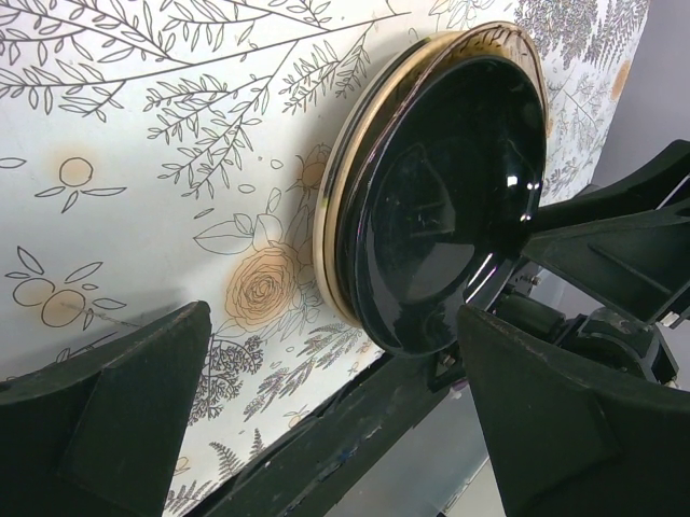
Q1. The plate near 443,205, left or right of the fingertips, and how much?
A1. right: 5.8 cm

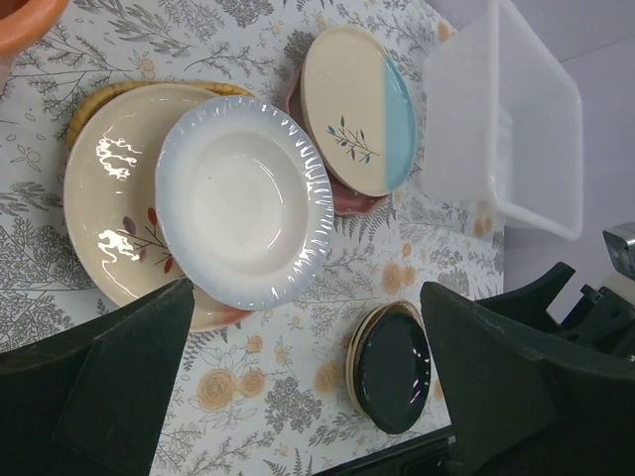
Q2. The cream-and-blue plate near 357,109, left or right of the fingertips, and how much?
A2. right: 5.7 cm

